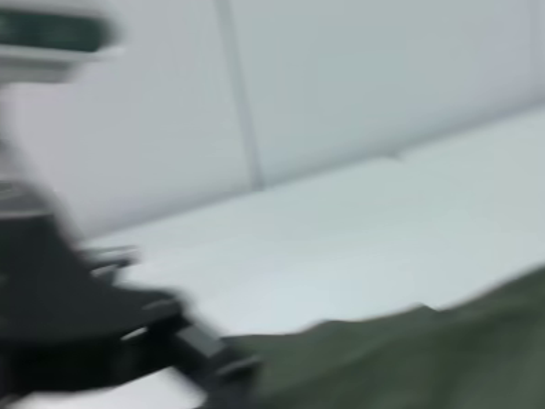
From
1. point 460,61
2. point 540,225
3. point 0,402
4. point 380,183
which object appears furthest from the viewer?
point 460,61

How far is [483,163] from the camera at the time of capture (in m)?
0.830

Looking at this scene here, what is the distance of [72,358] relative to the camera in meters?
0.349

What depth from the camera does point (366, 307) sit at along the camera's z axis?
61.9 cm

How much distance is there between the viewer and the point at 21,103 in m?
0.802

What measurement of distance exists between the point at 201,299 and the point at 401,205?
213 millimetres

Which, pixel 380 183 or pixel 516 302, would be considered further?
pixel 380 183

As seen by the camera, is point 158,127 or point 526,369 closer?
point 526,369

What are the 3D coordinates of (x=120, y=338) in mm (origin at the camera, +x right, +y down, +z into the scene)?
(-62, 55, 353)

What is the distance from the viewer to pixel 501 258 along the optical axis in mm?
651

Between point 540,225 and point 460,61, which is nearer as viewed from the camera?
point 540,225

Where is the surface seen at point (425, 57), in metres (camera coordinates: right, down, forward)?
(0.180, -0.173, 0.963)

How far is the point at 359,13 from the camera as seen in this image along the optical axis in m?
0.912

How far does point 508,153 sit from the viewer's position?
2.760 ft

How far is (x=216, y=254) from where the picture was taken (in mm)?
751

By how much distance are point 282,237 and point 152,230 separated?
14.7cm

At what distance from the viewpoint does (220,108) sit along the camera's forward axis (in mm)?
884

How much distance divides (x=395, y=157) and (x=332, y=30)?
15.6cm

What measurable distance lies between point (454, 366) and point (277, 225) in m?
0.290

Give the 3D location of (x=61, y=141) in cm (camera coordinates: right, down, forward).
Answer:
(-20.6, -6.2, 83.1)

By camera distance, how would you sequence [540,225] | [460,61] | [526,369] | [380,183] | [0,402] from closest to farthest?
[0,402], [526,369], [540,225], [380,183], [460,61]

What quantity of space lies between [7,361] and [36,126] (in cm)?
50.9

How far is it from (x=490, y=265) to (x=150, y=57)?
1.310 feet
